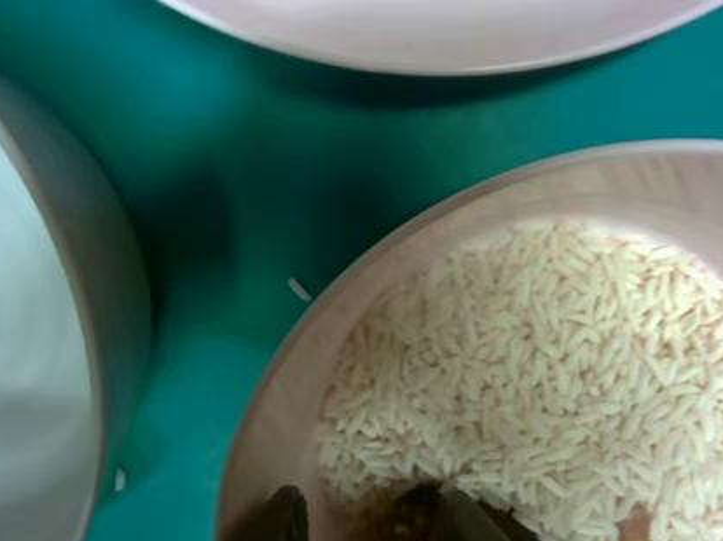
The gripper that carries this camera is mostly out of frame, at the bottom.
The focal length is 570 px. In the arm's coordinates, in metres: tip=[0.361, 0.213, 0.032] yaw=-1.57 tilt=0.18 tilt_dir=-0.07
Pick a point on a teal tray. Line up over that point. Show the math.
Teal tray: pixel (275, 156)
Spot straight below the gripper: (367, 430)
Offset right in the picture ≈ -0.019 m
Offset up in the picture ≈ 0.060 m
Picture right, in the arm's axes = (cos(yaw), sin(yaw)) = (cos(-1.57), sin(-1.57)) = (0.001, -1.000)
Picture up, in the arm's axes = (-sin(yaw), cos(yaw)) = (1.000, 0.001)
Move = offset right · picture right + offset up · picture up = -0.019 · (0.001, -1.000) + 0.060 · (1.000, 0.001) = (0.060, 0.019) m
Target = tip + move = (0.361, 0.213) + (0.060, 0.019) = (0.421, 0.232) m
Length of the move = √(0.060² + 0.019²) = 0.063 m
Lined up before moving (within 0.02 m)? 0.063 ≥ 0.02, so no
